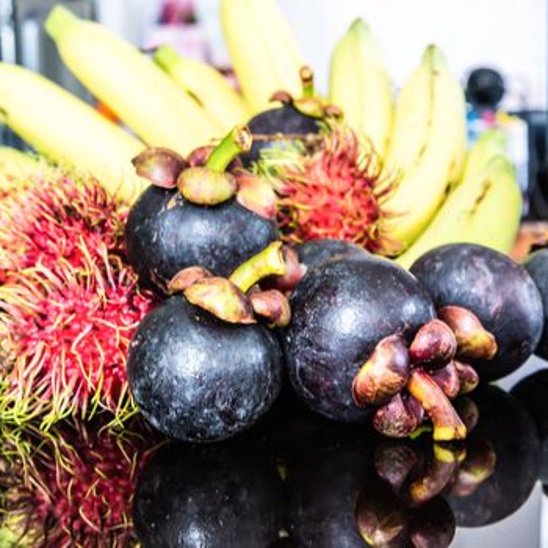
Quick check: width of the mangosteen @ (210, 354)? 5.8 cm
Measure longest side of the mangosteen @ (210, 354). 8.4 cm
